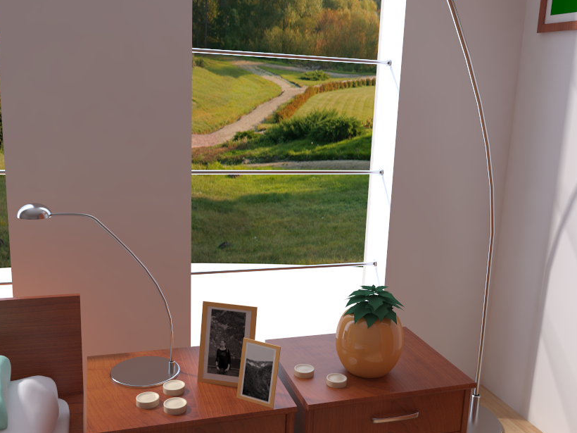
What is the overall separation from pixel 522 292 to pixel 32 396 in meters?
1.61

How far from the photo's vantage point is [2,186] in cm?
372

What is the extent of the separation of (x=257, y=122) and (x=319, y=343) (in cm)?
239

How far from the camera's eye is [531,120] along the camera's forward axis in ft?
6.96

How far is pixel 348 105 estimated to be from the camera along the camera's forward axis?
3.89 m

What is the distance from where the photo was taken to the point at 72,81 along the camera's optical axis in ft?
5.81

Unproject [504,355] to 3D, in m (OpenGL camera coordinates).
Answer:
(0.81, -0.52, -2.29)

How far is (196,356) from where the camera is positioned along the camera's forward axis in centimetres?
162

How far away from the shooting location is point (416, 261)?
7.29 ft

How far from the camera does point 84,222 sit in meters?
1.86

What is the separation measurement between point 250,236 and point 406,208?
2.01 metres

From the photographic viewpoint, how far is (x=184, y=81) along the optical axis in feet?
6.09

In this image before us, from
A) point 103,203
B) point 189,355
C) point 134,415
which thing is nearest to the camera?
point 134,415

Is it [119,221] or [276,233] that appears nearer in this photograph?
[119,221]

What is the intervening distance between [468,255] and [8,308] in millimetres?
1534

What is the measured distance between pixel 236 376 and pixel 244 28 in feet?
9.08

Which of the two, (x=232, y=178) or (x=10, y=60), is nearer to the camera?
(x=10, y=60)

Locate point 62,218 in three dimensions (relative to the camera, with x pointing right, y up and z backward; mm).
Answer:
(-653, -7, -1837)

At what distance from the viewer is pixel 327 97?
3.89 metres

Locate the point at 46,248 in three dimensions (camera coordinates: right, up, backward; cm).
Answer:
(-70, -9, -184)

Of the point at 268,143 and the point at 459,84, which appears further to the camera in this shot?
the point at 268,143

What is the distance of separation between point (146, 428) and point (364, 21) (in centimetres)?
307

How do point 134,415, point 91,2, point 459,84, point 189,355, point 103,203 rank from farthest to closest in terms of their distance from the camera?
point 459,84
point 103,203
point 91,2
point 189,355
point 134,415
